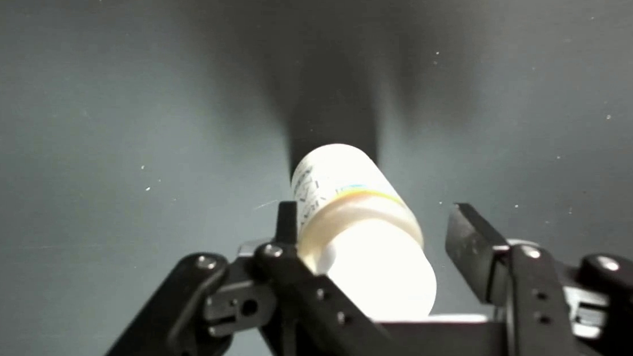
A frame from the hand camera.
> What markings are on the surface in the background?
The dark surface has small pale specks scattered over it.
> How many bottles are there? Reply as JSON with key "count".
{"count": 1}
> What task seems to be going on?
The gripper seems to be picking up or placing a white container.
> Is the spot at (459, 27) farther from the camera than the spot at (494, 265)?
Yes.
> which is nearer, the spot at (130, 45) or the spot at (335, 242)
Looking at the spot at (130, 45) and the spot at (335, 242), the camera sits closer to the spot at (335, 242).
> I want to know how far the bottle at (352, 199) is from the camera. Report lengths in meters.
Measured from the camera, the bottle at (352, 199) is 0.159 metres away.
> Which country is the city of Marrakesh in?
Morocco
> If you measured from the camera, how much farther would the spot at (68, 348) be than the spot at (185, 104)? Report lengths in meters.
Seen from the camera, the spot at (68, 348) lies further off than the spot at (185, 104) by about 0.045 metres.
